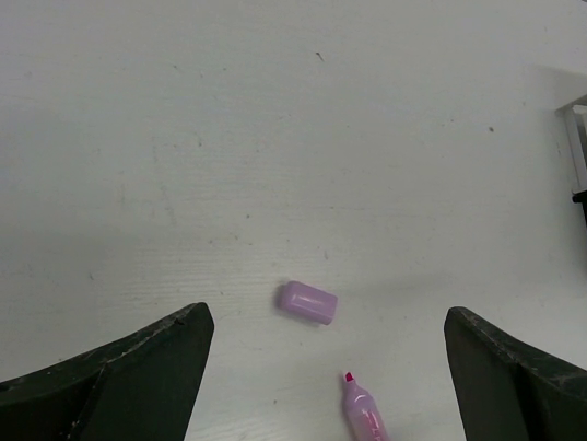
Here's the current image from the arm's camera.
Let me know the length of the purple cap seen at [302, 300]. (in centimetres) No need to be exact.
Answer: It comes to about 4 cm.
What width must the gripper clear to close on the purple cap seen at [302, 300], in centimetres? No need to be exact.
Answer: About 2 cm, judging by the image.
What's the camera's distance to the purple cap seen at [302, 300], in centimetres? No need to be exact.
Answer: The camera is 31 cm from the purple cap seen at [302, 300].
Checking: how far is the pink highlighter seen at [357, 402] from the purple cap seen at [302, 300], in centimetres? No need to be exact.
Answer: It's about 9 cm.
